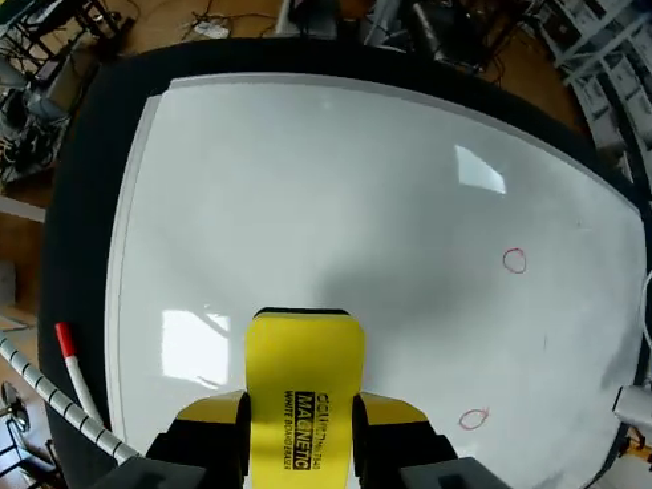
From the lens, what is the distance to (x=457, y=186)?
0.239 meters

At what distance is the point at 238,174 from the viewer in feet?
0.723

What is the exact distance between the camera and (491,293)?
0.749 ft

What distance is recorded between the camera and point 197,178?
8.54 inches

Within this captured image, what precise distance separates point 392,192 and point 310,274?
0.321 ft

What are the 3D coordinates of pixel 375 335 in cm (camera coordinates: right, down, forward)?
(4.0, 7.1, 21.3)

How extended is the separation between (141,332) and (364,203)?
0.219 metres

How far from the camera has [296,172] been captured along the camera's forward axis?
0.225 m

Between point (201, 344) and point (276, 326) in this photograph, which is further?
point (201, 344)

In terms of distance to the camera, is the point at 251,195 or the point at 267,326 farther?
the point at 251,195

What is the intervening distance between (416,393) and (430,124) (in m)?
0.251

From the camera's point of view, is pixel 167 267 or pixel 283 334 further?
pixel 167 267

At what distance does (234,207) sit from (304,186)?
0.059 meters

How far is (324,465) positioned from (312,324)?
0.065 m

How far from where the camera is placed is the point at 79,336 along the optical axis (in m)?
0.188

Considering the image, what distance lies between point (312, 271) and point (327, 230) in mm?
34

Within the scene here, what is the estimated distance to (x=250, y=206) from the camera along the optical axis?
217 millimetres

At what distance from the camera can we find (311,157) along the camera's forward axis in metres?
0.228

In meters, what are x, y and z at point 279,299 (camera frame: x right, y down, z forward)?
(-0.035, 0.042, 0.209)

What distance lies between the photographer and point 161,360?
192mm

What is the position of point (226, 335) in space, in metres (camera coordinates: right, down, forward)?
(-0.078, 0.071, 0.201)
